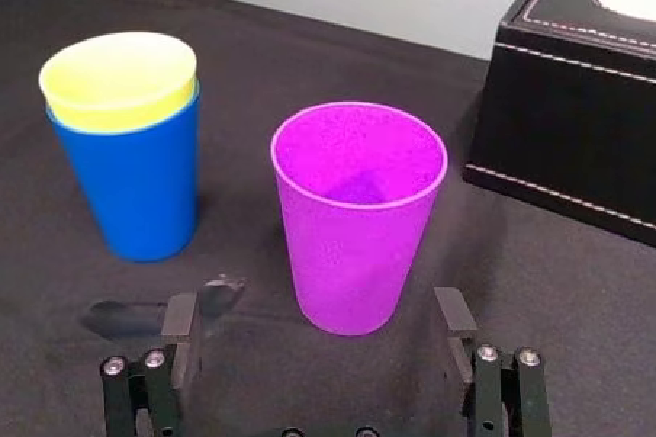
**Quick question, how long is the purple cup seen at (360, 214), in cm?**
9.2 centimetres

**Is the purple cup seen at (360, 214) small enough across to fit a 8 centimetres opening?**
yes

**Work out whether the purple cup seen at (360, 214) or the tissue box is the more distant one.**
the tissue box

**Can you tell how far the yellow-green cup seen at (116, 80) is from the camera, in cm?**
25.9 centimetres

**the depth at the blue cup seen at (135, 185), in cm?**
23.5 centimetres

